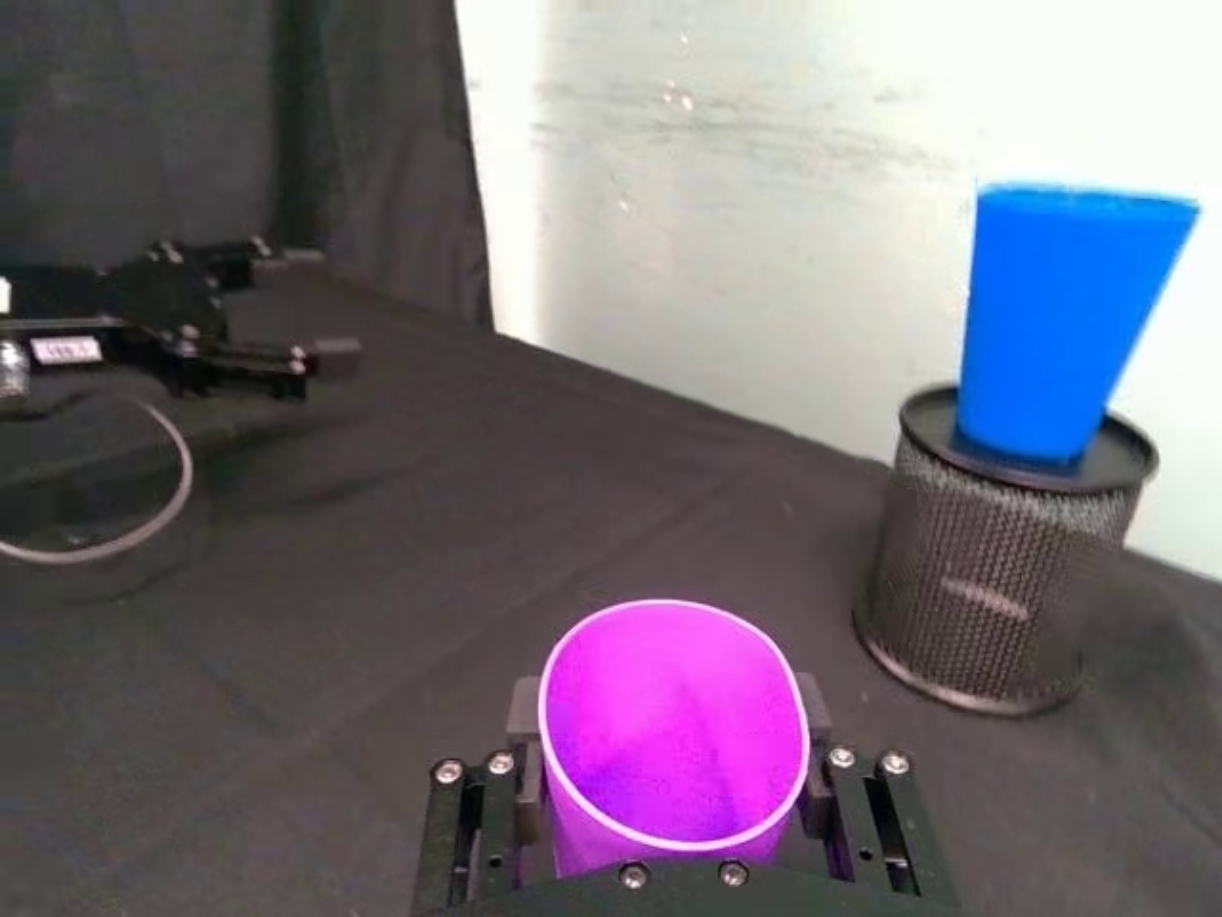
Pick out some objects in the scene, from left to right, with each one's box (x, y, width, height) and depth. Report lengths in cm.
- black mesh pencil holder: [855, 388, 302, 326], 25.4 cm
- blue cup: [959, 183, 240, 279], 22.4 cm

